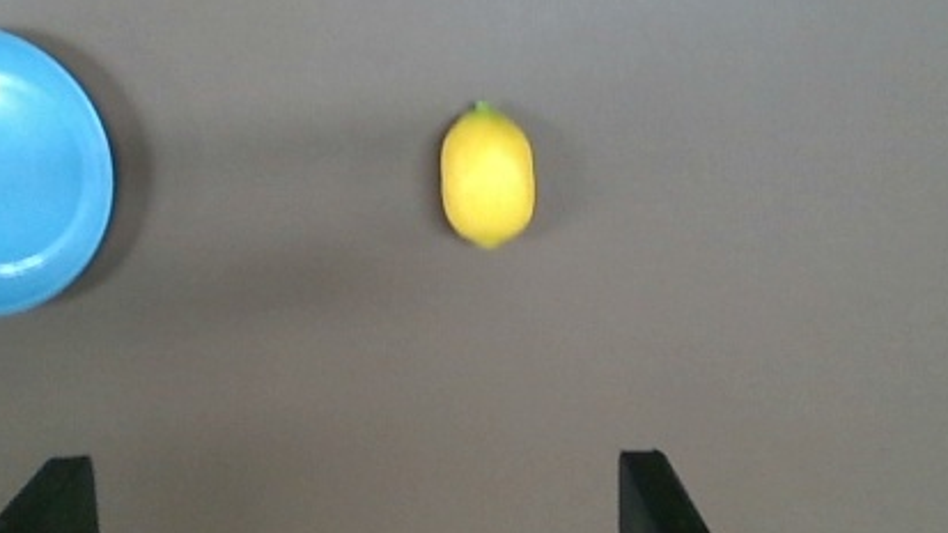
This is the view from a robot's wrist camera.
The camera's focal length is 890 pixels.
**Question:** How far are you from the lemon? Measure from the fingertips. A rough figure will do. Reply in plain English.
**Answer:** The gap between the jaw tips and the lemon is about 379 millimeters.

